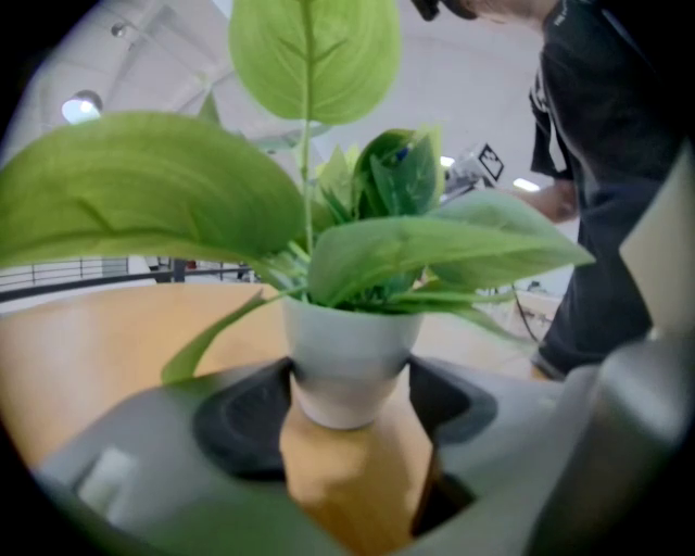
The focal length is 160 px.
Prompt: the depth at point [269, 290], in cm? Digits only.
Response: 55.7

